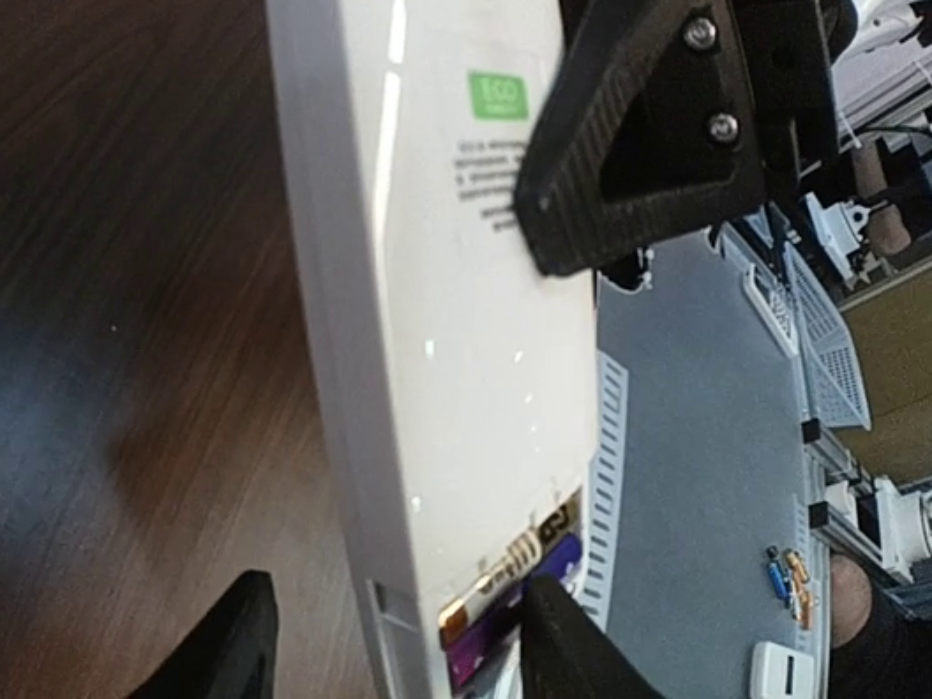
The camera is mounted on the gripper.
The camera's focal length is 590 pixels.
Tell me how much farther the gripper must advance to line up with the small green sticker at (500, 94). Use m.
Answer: 0.021m
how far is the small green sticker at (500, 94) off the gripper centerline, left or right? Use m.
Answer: 0.014m to the right
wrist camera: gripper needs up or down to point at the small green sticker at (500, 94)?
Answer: up
